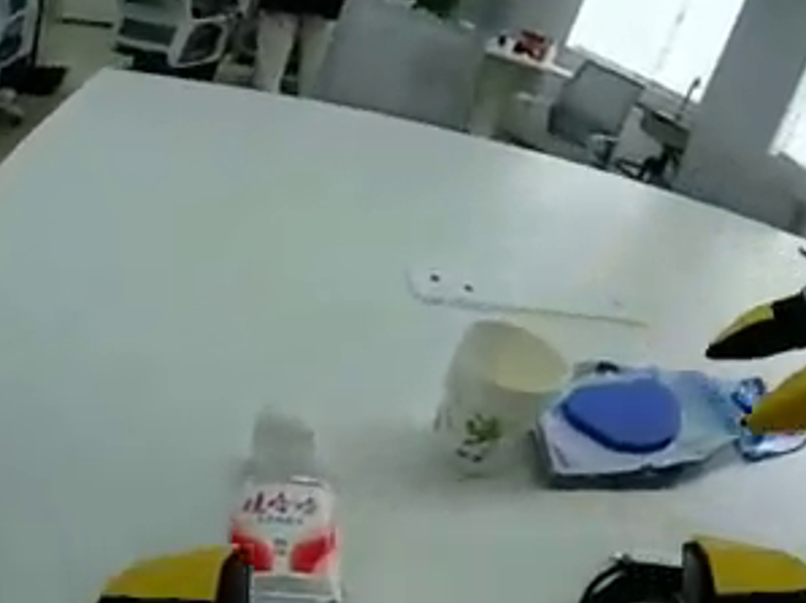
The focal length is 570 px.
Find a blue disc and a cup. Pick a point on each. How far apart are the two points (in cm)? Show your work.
Blue disc: pixel (631, 415), depth ≈ 44.0 cm
Cup: pixel (499, 393), depth ≈ 31.4 cm
Difference across the image ≈ 12.2 cm
Depth difference = 44.0 − 31.4 = 12.6 cm
Straight-line distance = √(difference across the image² + depth difference²) = √(12.2² + 12.6²) = 17.5 cm
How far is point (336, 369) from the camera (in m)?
0.399
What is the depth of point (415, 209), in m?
0.686
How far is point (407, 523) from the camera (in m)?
0.307
